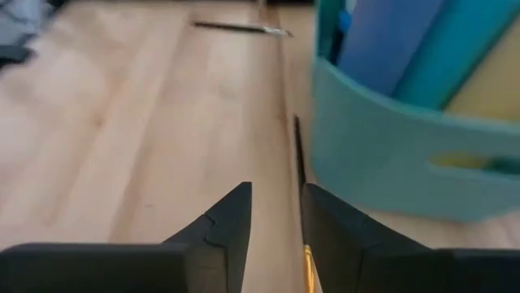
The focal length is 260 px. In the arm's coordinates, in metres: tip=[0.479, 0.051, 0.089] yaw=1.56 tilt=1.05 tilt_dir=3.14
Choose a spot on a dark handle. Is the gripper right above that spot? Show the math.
Dark handle: at (298, 155)
Where the gripper would land: (272, 262)
Gap right in the image ≈ 0.026 m
Gap up in the image ≈ 0.092 m
Image right, in the arm's axes = (cos(yaw), sin(yaw)) = (cos(1.56), sin(1.56)) = (0.011, 1.000)
Image up, in the arm's axes = (-sin(yaw), cos(yaw)) = (-1.000, 0.011)
Move = gap right × image right + gap up × image up = 0.026 × (0.011, 1.000) + 0.092 × (-1.000, 0.011) = (-0.092, 0.027) m
New position = tip + move = (0.479, 0.051) + (-0.092, 0.027) = (0.387, 0.078) m
Distance to move = √((-0.092)² + 0.027²) = 0.096 m
Lined up (within 0.02 m)? 0.096 ≥ 0.02, so no
